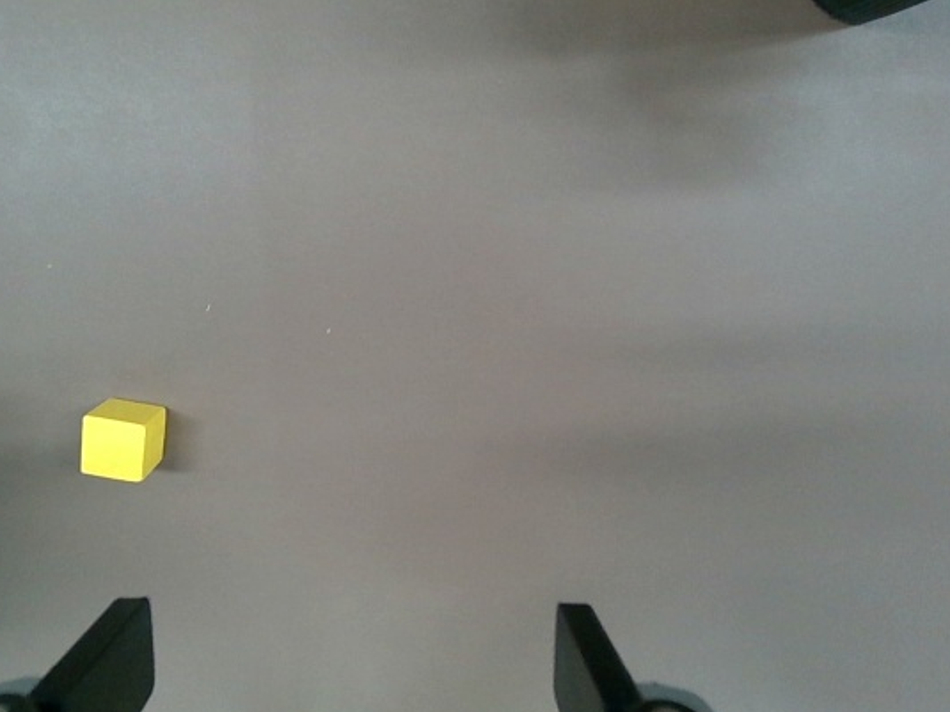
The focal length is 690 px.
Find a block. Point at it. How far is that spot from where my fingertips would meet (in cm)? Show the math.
Where the fingertips would meet: pixel (360, 620), depth ~ 16.4 cm
Block: pixel (123, 430), depth ~ 53.1 cm
Ahead = object depth - fingertip depth = 53.1 - 16.4 = 36.7 cm
Right of the fingertips ~ -20.8 cm
Down from the fingertips ~ -1.3 cm
Straight-line distance = sqrt(ahead**2 + right**2 + down**2) = sqrt(36.7**2 + (-20.8)**2 + (-1.3)**2) = 42.2 cm
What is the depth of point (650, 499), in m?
0.598
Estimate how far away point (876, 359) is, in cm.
56.6
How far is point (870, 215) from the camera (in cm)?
53.7
